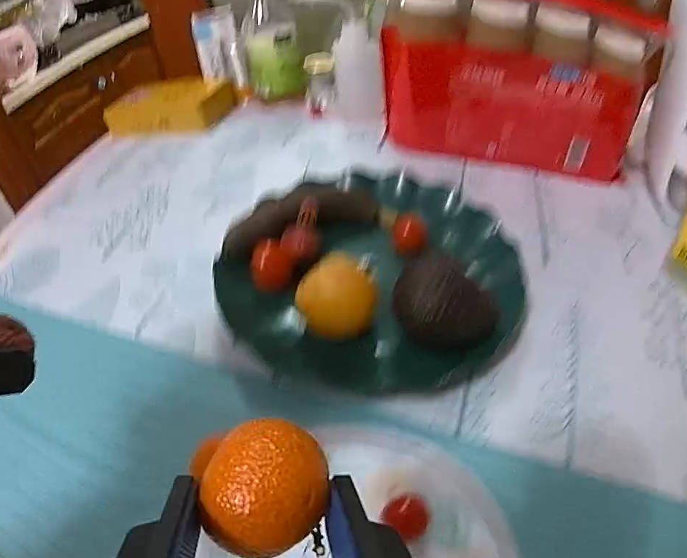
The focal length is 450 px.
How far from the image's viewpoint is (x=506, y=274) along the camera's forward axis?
13.08 inches

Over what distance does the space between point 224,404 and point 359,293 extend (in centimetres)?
11.6

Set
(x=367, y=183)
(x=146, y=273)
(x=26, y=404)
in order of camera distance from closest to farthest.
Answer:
(x=26, y=404) < (x=146, y=273) < (x=367, y=183)

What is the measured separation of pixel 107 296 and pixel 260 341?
174mm

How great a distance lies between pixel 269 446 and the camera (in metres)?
0.108

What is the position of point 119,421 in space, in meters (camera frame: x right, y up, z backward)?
(-0.157, -0.097, -0.274)

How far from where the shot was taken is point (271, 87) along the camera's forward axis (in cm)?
59.2

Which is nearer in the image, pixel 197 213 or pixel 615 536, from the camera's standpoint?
pixel 615 536

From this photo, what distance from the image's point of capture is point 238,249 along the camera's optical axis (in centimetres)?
34.7

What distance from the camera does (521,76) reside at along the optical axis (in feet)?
1.282

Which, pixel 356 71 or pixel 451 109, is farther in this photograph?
pixel 356 71

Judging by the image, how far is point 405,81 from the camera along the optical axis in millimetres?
431

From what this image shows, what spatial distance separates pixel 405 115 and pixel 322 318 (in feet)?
0.943

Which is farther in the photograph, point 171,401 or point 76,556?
point 171,401

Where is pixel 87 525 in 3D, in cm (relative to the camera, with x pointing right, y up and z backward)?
(-16.2, -15.4, -21.8)

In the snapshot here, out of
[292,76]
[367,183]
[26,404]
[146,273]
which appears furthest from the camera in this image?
[292,76]

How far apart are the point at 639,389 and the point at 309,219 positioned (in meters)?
0.299

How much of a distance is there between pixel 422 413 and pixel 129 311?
25.2cm

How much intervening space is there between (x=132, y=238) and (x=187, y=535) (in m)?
0.397

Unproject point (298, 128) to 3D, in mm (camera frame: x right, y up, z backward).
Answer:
(-52, 200, -565)

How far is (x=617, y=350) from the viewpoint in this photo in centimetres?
30.6

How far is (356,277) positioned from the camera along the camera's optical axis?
288 mm

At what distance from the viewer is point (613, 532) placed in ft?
0.688
